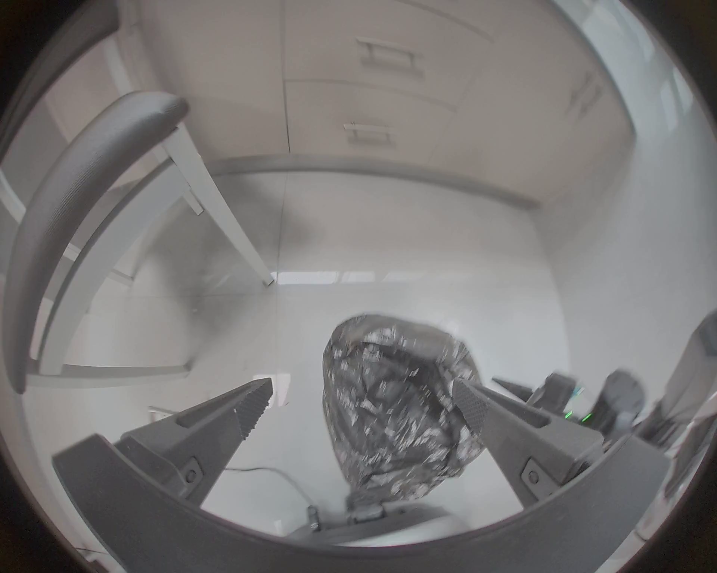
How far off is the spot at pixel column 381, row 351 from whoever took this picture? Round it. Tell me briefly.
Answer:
It's roughly 23 cm from the lens.
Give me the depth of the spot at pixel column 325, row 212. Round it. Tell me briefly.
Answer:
Roughly 58 cm from the viewpoint.
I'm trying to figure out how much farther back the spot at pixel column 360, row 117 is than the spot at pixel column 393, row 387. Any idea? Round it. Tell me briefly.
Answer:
Around 18 cm, I think.
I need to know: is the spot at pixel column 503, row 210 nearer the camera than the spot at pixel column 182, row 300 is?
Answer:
no
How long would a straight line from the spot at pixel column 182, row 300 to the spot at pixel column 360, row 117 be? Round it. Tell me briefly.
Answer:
Approximately 70 cm.
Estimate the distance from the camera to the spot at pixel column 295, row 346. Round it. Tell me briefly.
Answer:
Its depth is about 45 cm.
